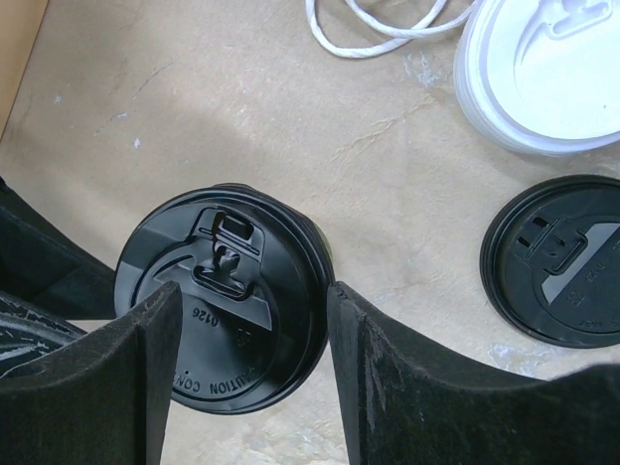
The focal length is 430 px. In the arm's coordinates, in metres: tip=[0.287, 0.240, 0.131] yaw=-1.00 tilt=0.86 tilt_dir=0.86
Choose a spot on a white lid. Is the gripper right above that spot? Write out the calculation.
White lid: pixel (564, 60)
Going straight down, the gripper lands at: (255, 288)
Error right in the image ≈ 0.112 m
Error up in the image ≈ 0.091 m
Image right, in the arm's axes = (cos(yaw), sin(yaw)) = (cos(-1.00), sin(-1.00)) = (0.540, -0.841)
Image up, in the arm's axes = (-sin(yaw), cos(yaw)) = (0.841, 0.540)
Move = error right · image right + error up · image up = 0.112 · (0.540, -0.841) + 0.091 · (0.841, 0.540) = (0.137, -0.045) m
Goal = tip + move = (0.287, 0.240) + (0.137, -0.045) = (0.424, 0.195) m
Distance to move = √(0.137² + (-0.045)²) = 0.144 m
Lined up (within 0.02 m)? 0.144 ≥ 0.02, so no
